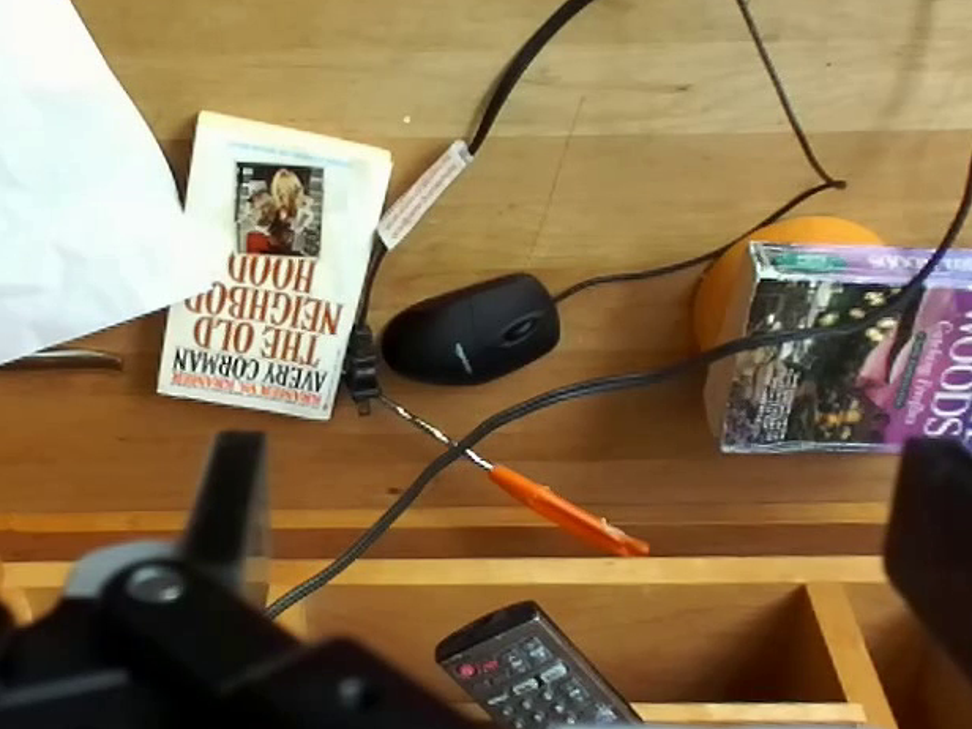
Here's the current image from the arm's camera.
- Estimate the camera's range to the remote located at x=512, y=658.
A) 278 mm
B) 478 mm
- B
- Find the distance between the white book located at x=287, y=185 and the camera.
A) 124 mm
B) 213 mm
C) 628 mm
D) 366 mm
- C
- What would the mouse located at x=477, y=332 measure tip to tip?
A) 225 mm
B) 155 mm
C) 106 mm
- C
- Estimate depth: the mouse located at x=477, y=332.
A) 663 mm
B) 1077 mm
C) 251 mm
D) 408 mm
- A
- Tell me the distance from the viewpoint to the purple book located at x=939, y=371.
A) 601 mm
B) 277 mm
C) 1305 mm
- A
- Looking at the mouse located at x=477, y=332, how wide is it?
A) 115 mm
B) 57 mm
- B
